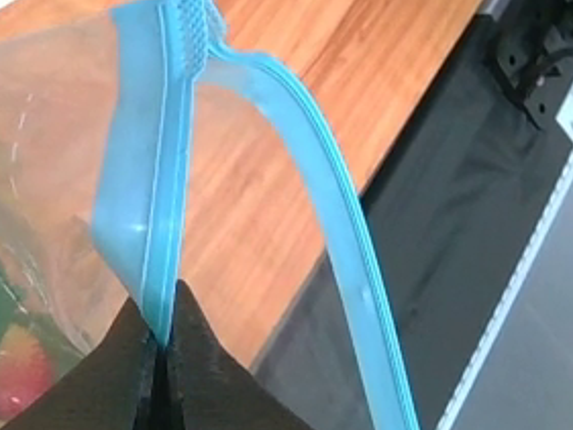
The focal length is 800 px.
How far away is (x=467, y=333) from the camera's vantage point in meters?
0.473

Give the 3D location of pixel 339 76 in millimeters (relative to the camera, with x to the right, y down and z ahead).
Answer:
(26, -70, 407)

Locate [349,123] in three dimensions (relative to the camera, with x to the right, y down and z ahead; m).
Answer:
(0.031, -0.047, 0.413)

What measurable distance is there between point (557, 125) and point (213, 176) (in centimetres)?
26.8

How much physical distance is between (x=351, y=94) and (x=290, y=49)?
45 mm

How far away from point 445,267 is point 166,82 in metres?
0.356

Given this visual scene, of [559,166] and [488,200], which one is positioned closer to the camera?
[488,200]

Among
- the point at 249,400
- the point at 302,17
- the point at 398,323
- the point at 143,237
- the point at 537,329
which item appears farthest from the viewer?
the point at 537,329

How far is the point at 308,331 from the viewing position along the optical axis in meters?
0.399

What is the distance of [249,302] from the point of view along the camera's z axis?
1.225ft

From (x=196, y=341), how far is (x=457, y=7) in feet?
1.302

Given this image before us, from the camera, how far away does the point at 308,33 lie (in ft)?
1.289

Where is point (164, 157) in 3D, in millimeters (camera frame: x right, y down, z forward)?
(-19, -9, 119)

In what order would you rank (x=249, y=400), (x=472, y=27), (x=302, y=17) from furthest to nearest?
(x=472, y=27) → (x=302, y=17) → (x=249, y=400)

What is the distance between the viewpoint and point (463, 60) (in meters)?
0.469

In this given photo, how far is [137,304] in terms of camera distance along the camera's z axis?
0.126m

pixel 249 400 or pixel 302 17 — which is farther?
pixel 302 17

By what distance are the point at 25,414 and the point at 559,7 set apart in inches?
19.41

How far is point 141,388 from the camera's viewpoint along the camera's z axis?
0.094 metres

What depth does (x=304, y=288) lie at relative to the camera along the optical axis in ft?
1.300

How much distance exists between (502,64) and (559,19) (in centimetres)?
6.1

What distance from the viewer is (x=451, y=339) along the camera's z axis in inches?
18.24
